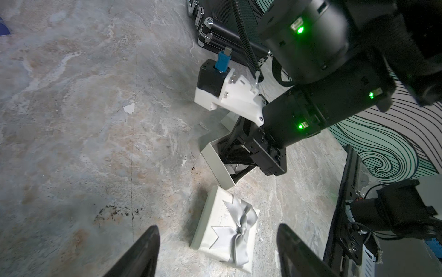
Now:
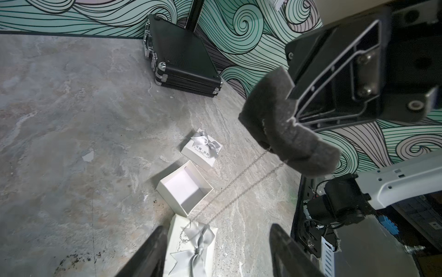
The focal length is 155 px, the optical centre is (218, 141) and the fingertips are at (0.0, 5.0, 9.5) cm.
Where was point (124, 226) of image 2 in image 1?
[162, 188]
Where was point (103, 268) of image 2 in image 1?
[140, 226]
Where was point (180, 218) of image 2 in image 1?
[221, 191]
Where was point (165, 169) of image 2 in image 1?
[203, 137]
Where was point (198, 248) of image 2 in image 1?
[241, 227]
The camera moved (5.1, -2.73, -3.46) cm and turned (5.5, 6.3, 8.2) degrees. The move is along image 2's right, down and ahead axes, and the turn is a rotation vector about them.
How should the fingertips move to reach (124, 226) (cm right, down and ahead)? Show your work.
Match in image 1: (162, 188)
Lens distortion: small
With the camera's turn undone = (162, 188) rotated by (-5.5, -6.3, -8.2) degrees = (148, 217)
Disparity in x = 148 - 124 = 24 px
Pixels from centre = 148 - 218 = -70 px
Depth = (focal length · move right - pixels from centre · move ahead) / disparity = (155 · 5.1 - (-70) · (-3.46)) / 24 = (790.5 - 242.2) / 24 = 548.3 / 24 = 22.8 cm
Right of the camera ≈ -13.8 cm
Down from the camera ≈ 11.7 cm
Offset = (right, down, depth) - fingertips = (-13.8, 11.7, 22.8) - (0.0, 5.0, 9.5) = (-13.8, 6.7, 13.3) cm
Is that point where the fingertips would close? no
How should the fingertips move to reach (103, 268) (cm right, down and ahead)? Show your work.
Match in image 1: (140, 226)
Lens distortion: small
With the camera's turn undone = (140, 226) rotated by (-5.5, -6.3, -8.2) degrees = (127, 266)
Disparity in x = 127 - 103 = 24 px
Pixels from centre = 127 - 218 = -91 px
Depth = (focal length · move right - pixels from centre · move ahead) / disparity = (155 · 5.1 - (-91) · (-3.46)) / 24 = (790.5 - 314.86) / 24 = 475.64 / 24 = 19.8 cm
Right of the camera ≈ -14.8 cm
Down from the camera ≈ 15.2 cm
Offset = (right, down, depth) - fingertips = (-14.8, 15.2, 19.8) - (0.0, 5.0, 9.5) = (-14.8, 10.2, 10.3) cm
Is that point where the fingertips would close? no
